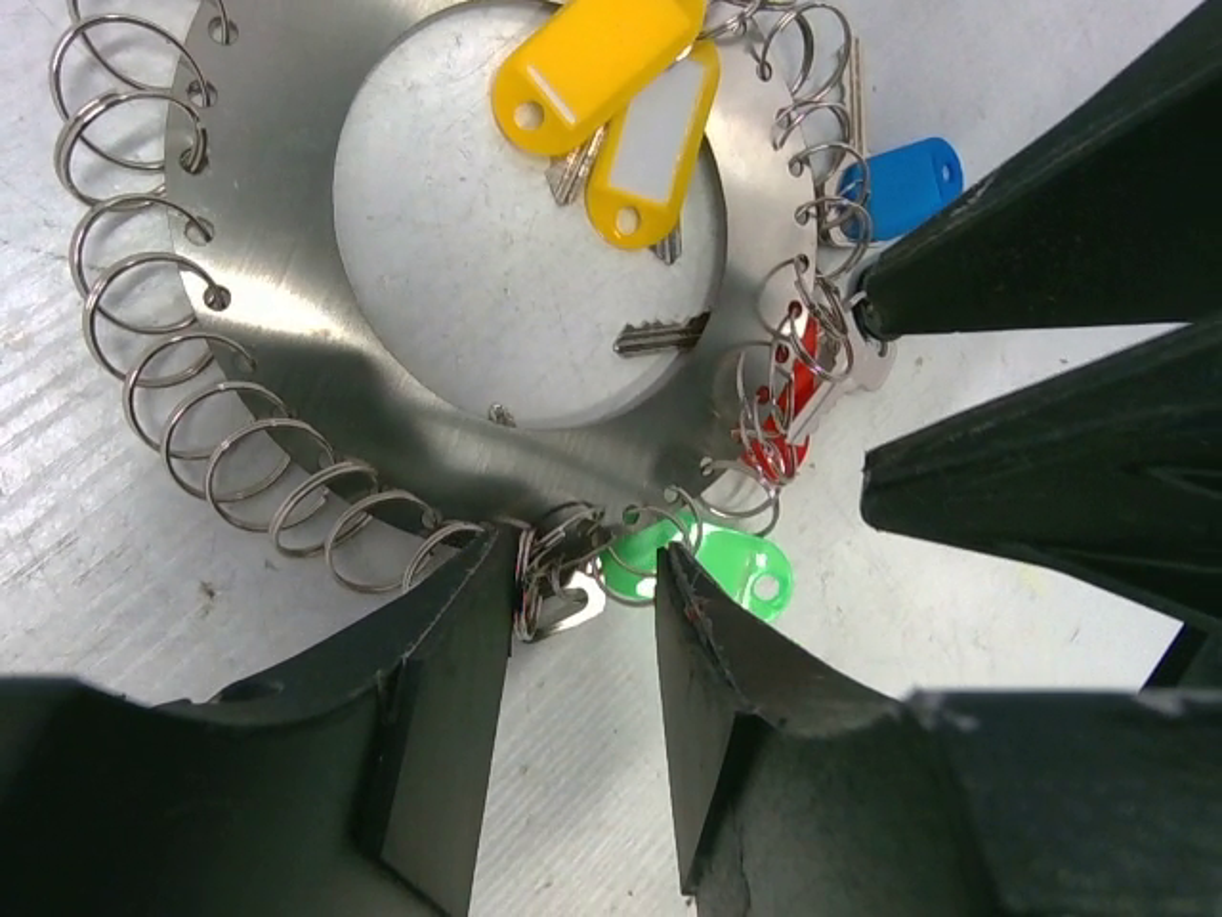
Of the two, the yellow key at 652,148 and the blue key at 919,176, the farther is the blue key.
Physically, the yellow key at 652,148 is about 4.0 centimetres in length.
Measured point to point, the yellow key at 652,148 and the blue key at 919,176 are 8.2 centimetres apart.
